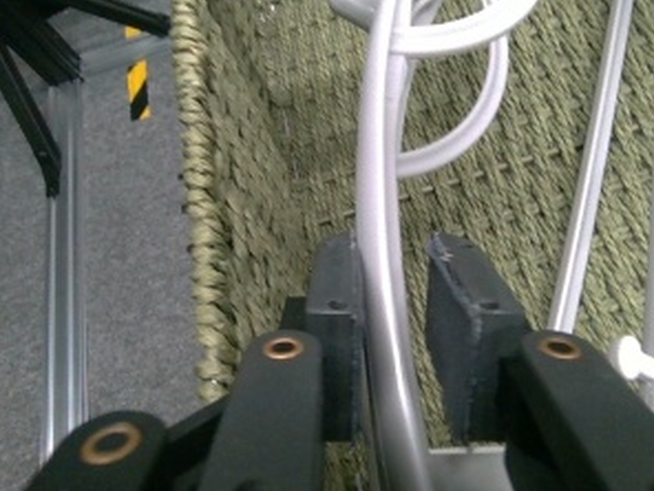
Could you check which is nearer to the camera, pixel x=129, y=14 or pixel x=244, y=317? Pixel x=244, y=317.
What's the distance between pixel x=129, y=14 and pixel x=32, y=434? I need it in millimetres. About 943 mm.
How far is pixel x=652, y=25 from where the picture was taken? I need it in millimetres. About 233 mm.
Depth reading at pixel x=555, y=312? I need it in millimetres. About 190 mm.
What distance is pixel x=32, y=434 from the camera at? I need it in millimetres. About 897 mm.
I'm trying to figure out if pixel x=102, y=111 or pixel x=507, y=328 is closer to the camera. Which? Pixel x=507, y=328.
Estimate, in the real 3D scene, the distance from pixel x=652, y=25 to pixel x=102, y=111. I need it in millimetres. About 1198 mm.
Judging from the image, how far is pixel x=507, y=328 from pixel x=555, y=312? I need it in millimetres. About 132 mm.
